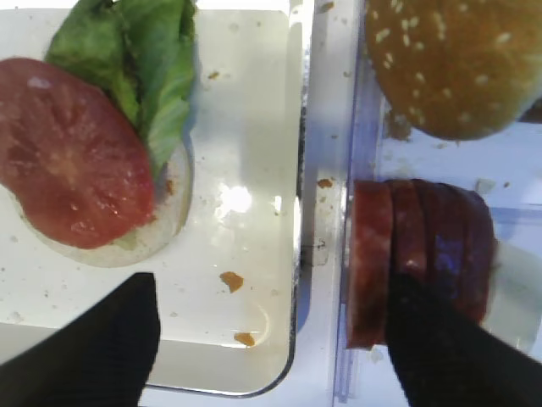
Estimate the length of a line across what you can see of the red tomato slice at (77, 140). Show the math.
Real size ≈ 7.3 cm
Edges: (77, 78), (77, 246)
Size in pixels = 246 − 78 = 168 px
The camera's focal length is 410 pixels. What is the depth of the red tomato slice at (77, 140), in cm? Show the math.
Distance = focal length × real size / size in pixels = 410 × 7.3 / 168 = 17.8 cm
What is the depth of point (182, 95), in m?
0.171
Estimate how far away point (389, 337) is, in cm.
11.6
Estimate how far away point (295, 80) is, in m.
0.180
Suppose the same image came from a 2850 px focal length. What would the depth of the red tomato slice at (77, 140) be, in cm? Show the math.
Distance = focal length × real size / size in pixels = 2850 × 7.3 / 168 = 123.8 cm
